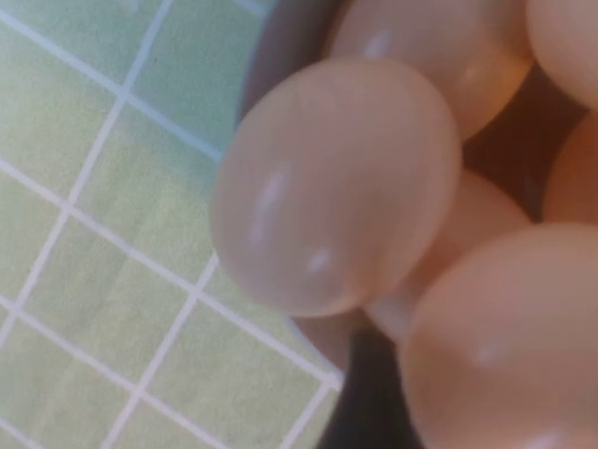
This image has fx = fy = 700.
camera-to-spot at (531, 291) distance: 4.4 inches
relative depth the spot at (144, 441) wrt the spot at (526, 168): 2.0 inches
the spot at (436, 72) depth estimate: 5.5 inches
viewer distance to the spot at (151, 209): 8.2 inches
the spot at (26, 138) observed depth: 8.4 inches
